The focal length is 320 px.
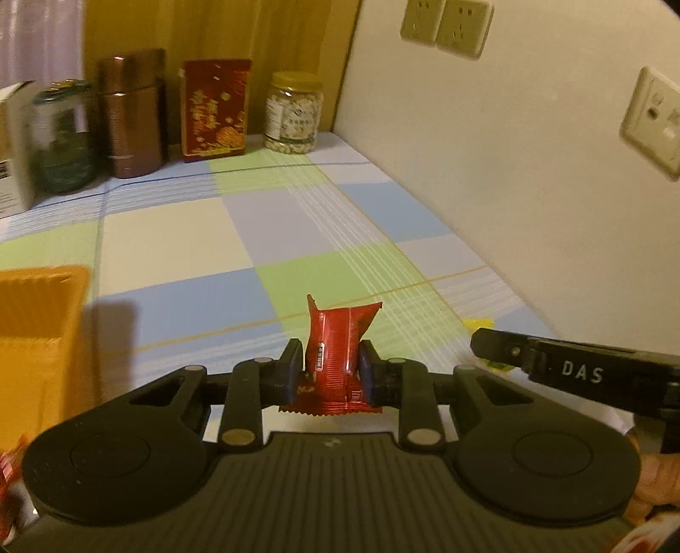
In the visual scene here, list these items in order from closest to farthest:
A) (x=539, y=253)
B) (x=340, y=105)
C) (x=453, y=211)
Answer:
1. (x=539, y=253)
2. (x=453, y=211)
3. (x=340, y=105)

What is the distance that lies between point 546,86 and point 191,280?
0.45 meters

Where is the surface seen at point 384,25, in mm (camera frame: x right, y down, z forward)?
(98, -439, 442)

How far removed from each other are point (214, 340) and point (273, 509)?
22.6 cm

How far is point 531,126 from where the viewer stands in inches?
11.68

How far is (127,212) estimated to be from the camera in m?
0.35

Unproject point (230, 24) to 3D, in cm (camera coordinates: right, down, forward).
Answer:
(-16.8, -41.4, 40.0)

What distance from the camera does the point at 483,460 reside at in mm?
49

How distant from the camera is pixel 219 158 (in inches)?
18.86

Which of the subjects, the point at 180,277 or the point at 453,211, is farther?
the point at 453,211

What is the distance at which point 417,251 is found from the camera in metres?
0.39

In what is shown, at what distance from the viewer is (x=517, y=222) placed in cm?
35.0

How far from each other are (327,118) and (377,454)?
2.238 ft

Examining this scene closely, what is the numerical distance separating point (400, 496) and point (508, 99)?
0.42 meters

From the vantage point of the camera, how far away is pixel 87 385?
186 mm

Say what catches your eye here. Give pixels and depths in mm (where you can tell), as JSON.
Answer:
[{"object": "yellow lid", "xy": [297, 81], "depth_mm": 454}, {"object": "cream wall", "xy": [488, 178], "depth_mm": 374}, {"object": "checked tablecloth", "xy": [177, 238], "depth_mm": 331}, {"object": "white carton", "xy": [12, 149]}, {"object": "brown metallic canister", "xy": [131, 112], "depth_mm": 348}, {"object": "dark green jar", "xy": [64, 135]}]

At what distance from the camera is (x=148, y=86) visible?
34.2 cm

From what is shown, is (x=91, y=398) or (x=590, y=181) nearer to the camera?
(x=91, y=398)
